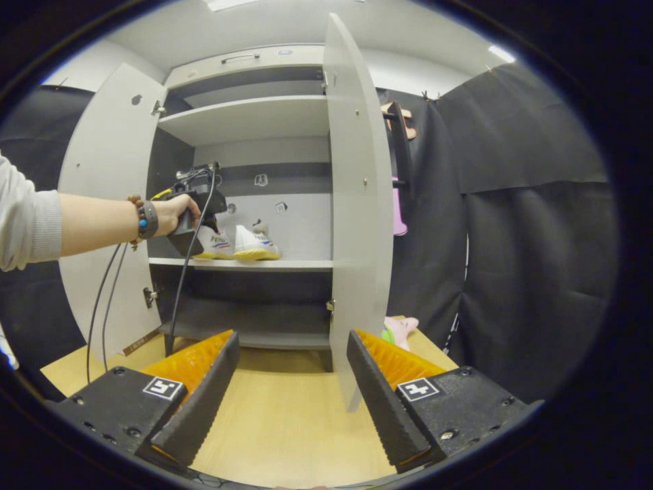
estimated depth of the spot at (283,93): 587 mm
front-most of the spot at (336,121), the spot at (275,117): the spot at (336,121)
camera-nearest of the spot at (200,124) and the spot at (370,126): the spot at (370,126)
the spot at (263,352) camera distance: 560 mm
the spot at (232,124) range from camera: 538 mm
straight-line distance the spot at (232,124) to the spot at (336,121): 384 mm
